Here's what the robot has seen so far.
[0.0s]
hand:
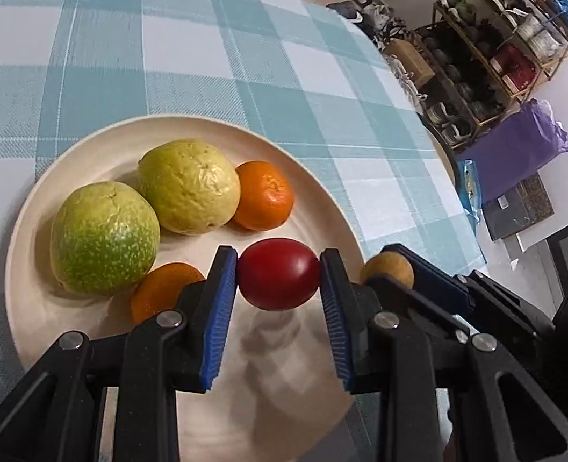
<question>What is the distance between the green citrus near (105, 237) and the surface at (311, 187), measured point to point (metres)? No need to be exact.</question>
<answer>0.15</answer>
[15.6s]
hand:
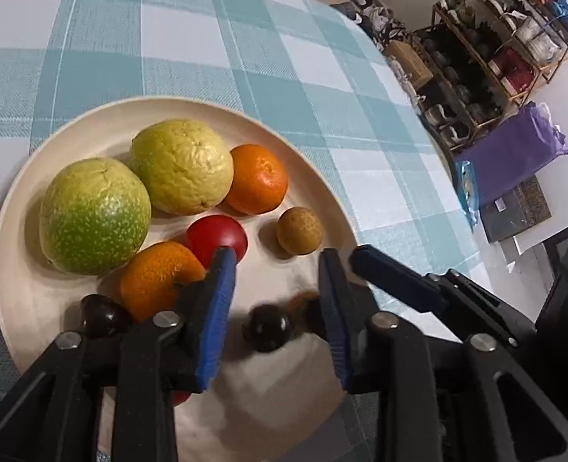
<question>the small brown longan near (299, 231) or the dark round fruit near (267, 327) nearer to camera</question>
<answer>dark round fruit</answer>
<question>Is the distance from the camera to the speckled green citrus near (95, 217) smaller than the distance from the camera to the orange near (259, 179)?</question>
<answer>Yep</answer>
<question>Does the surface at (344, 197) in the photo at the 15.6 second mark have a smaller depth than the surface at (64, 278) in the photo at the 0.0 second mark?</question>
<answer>Nope</answer>
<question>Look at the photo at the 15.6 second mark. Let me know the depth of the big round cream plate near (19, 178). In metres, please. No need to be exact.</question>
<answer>0.12</answer>
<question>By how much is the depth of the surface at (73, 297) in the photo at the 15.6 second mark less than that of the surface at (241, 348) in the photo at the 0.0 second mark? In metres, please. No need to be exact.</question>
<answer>0.04</answer>
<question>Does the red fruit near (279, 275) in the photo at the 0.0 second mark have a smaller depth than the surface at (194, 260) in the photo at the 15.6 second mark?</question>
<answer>Yep</answer>
